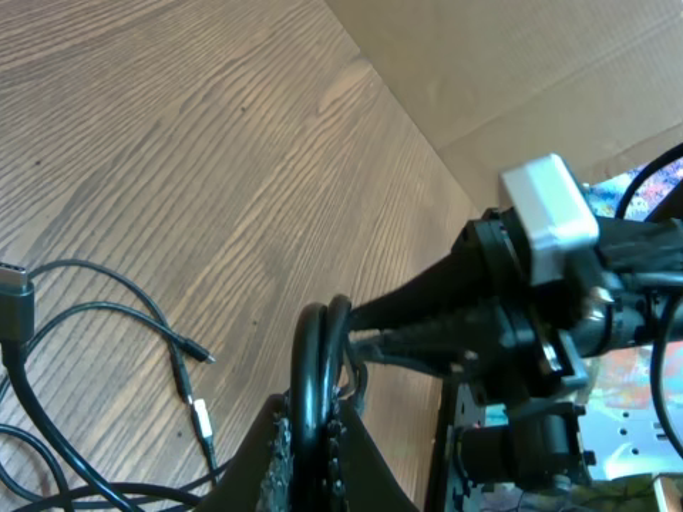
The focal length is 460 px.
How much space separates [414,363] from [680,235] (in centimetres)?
13.6

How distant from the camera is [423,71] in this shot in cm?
83.4

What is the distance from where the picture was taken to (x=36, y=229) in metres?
0.31

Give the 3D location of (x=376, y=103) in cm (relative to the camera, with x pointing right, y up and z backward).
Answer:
(5.9, 26.3, -80.1)

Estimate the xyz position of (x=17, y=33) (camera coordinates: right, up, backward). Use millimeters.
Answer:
(-258, 178, -353)

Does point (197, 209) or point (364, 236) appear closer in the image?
point (197, 209)

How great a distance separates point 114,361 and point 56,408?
0.05 meters

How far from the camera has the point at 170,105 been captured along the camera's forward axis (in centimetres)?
44.8

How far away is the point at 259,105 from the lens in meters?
0.56

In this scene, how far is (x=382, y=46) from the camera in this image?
0.82 m

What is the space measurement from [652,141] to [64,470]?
3.069ft

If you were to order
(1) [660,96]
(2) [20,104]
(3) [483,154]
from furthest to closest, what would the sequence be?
(3) [483,154] → (1) [660,96] → (2) [20,104]

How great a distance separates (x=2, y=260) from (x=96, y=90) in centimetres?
17.8

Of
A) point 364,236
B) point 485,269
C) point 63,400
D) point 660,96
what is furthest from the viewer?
point 660,96

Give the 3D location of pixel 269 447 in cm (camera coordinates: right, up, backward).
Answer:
(-1.1, -2.9, -7.0)

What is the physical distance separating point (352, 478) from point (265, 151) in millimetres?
502

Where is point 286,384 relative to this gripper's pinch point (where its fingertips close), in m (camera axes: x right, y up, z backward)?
(-0.047, -0.089, -0.343)

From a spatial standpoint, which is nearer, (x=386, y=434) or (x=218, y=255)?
(x=218, y=255)

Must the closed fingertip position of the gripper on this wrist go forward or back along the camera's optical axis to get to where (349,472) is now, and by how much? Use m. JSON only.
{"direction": "back", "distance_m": 0.031}

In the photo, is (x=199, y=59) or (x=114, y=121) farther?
(x=199, y=59)

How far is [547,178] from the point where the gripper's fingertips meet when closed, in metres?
0.14

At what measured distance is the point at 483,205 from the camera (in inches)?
38.20

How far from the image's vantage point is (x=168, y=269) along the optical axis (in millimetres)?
384

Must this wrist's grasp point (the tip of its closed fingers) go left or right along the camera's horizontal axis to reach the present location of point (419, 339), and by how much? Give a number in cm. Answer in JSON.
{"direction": "right", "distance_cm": 4.4}

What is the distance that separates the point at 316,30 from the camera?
73.2cm

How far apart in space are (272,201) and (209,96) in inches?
5.20

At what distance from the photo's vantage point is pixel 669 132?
31.13 inches
